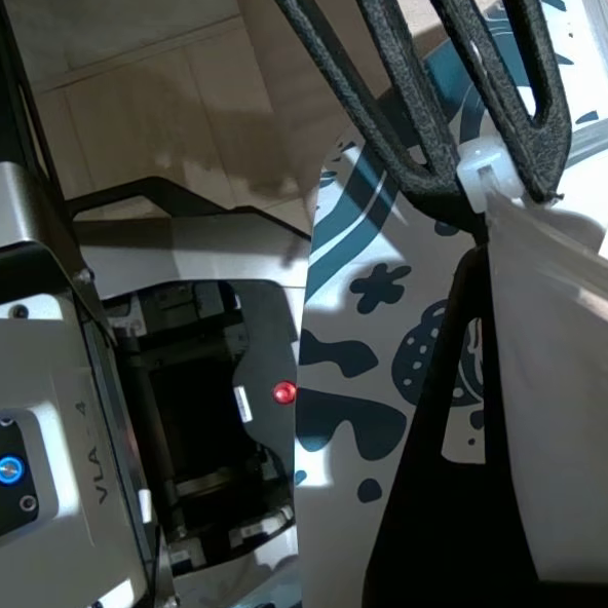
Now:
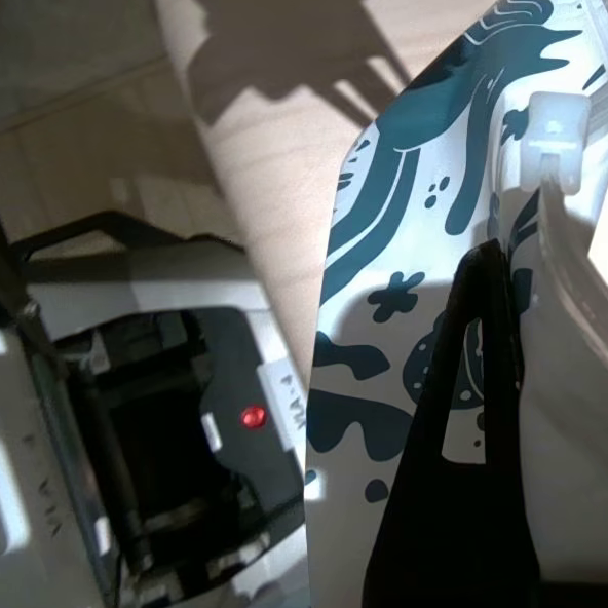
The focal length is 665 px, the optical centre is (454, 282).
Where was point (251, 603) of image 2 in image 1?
[272, 574]
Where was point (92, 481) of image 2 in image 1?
[135, 447]
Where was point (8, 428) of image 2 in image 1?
[61, 395]
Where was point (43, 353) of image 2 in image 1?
[95, 321]
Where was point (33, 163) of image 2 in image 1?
[79, 122]
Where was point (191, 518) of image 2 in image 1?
[217, 486]
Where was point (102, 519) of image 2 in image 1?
[144, 488]
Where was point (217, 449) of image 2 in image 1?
[247, 421]
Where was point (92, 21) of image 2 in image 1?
out of view
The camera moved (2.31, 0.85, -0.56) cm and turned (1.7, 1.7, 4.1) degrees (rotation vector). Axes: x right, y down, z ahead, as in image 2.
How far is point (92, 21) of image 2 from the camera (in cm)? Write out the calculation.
Same point in image 1: out of view, so can't triangulate
Depth ~ 107.7 cm
